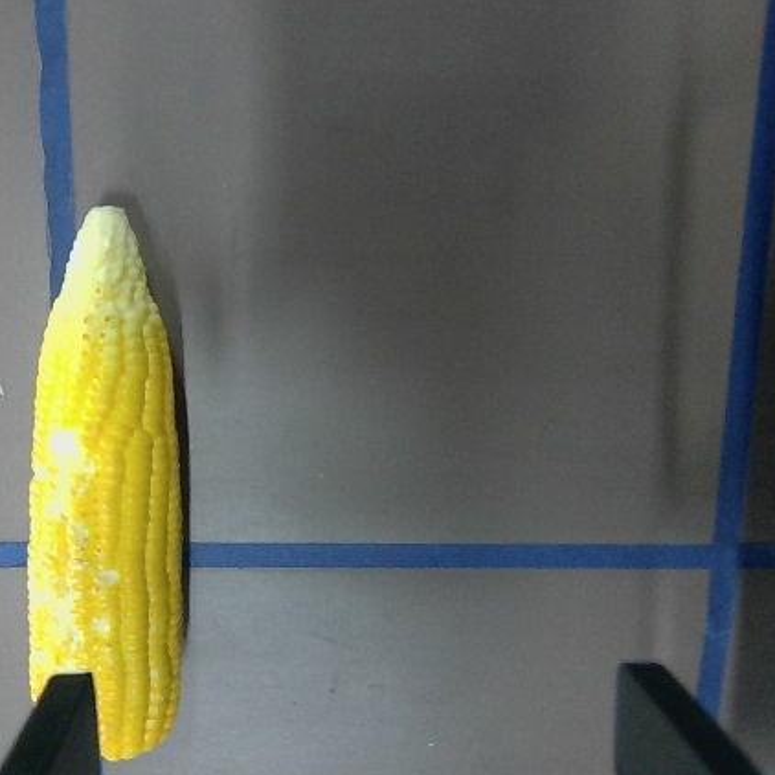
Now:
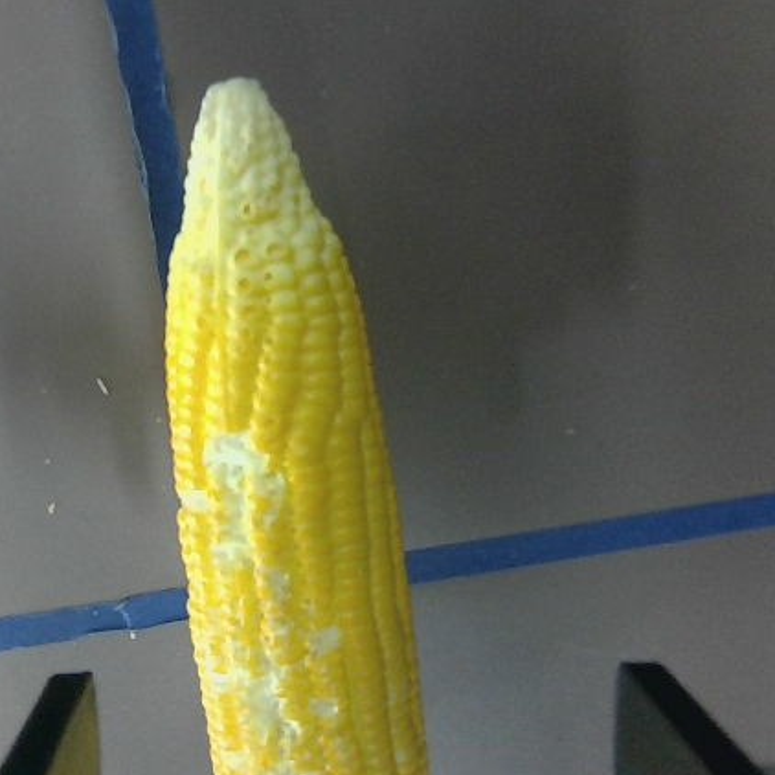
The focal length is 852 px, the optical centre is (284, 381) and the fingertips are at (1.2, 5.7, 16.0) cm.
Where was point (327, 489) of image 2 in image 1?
[122, 476]
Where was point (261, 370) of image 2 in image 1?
[89, 394]
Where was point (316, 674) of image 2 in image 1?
[98, 601]
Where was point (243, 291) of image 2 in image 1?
[85, 341]
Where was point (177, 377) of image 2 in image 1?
[40, 390]
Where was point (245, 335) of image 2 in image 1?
[82, 369]
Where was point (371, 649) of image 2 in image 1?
[140, 590]
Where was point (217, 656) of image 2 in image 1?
[38, 581]
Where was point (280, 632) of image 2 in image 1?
[78, 567]
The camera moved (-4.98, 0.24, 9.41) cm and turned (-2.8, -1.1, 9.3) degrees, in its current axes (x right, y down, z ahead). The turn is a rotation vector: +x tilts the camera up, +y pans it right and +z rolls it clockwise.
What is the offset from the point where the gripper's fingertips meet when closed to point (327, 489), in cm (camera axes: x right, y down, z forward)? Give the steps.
In image 1: (122, 476)
Lens distortion: small
Without the rotation = (122, 476) rotated by (2.8, 1.1, -9.3) degrees = (154, 457)
Disparity in x = 154 - 327 = -173 px
Pixels from centre = 154 - 284 = -130 px
Depth = (focal length * move right - pixels from centre * move ahead) / disparity = (852 * (-4.98) - (-130) * 9.41) / (-173) = (-4242.96 - (-1223.3)) / (-173) = -3019.66 / (-173) = 17.5 cm
Right of the camera = (x - centre x) * depth / focal length = (327 - 284) * 17.5 / 852 = 0.9 cm
Down from the camera = (y - centre y) * depth / focal length = (489 - 381) * 17.5 / 852 = 2.2 cm
From the fingertips = (right, down, depth) - fingertips = (0.9, 2.2, 17.5) - (1.2, 5.7, 16.0) = (-0.3, -3.5, 1.5) cm
Between the fingers? no
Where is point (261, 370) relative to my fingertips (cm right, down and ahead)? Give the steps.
In image 1: (89, 394)
Lens distortion: small
Without the rotation = (89, 394) rotated by (2.8, 1.1, -9.3) degrees = (107, 382)
Disparity in x = 107 - 261 = -154 px
Pixels from centre = 107 - 284 = -177 px
Depth = (focal length * move right - pixels from centre * move ahead) / disparity = (852 * (-4.98) - (-177) * 9.41) / (-154) = (-4242.96 - (-1665.57)) / (-154) = -2577.39 / (-154) = 16.7 cm
Right of the camera = (x - centre x) * depth / focal length = (261 - 284) * 16.7 / 852 = -0.5 cm
Down from the camera = (y - centre y) * depth / focal length = (370 - 381) * 16.7 / 852 = -0.2 cm
From the fingertips = (right, down, depth) - fingertips = (-0.5, -0.2, 16.7) - (1.2, 5.7, 16.0) = (-1.7, -5.9, 0.7) cm
Between the fingers? no
